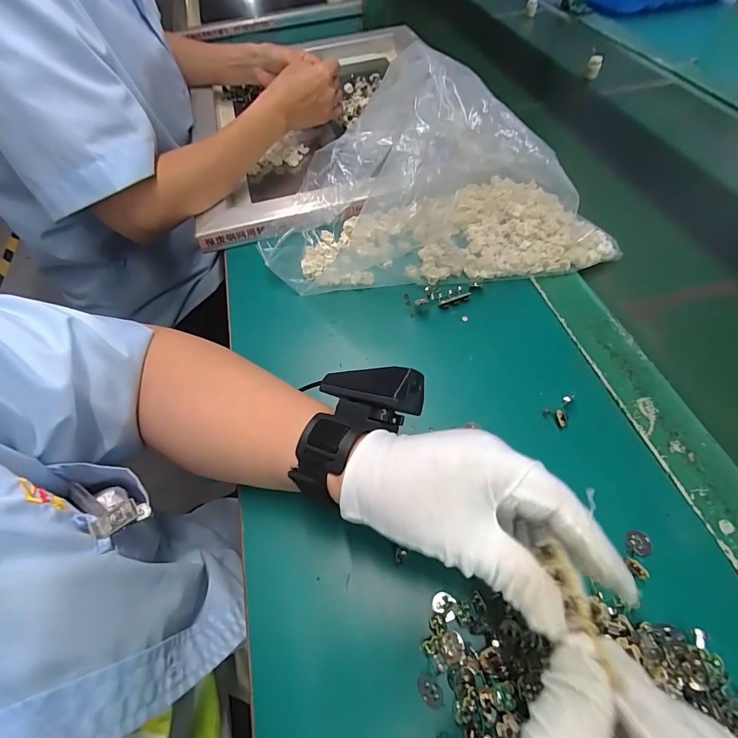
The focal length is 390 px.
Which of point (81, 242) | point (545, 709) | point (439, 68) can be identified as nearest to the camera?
point (545, 709)

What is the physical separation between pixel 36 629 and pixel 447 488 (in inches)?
7.32

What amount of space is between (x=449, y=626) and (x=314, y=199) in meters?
0.417

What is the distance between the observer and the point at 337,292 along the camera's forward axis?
0.399 meters

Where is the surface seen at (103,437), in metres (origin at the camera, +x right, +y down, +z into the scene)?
(-0.181, 0.047, 0.264)

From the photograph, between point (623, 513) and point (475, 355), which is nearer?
point (623, 513)

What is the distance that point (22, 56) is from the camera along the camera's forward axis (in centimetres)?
31.3

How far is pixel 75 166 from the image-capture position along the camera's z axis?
1.153ft

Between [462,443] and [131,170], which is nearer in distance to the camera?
[462,443]

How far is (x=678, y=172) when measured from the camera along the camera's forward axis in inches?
20.33

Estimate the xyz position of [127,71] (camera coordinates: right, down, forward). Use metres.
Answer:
(-0.257, -0.316, 0.413)

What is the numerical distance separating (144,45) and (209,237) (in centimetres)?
25.5

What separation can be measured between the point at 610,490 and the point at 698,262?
0.425 meters

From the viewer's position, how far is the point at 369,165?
0.407 m

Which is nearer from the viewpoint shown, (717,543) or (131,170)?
(717,543)

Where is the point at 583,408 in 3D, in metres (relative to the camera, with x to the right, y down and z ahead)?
(0.173, 0.032, 0.313)

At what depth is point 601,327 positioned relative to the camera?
1.162 feet

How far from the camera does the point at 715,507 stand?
0.865ft

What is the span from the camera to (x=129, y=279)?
56.4cm

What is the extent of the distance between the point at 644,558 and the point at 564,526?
0.128 metres

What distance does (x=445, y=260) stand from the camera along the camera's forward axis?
15.88 inches

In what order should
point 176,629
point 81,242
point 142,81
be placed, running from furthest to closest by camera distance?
point 81,242 → point 142,81 → point 176,629

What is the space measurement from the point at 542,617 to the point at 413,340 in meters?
0.253
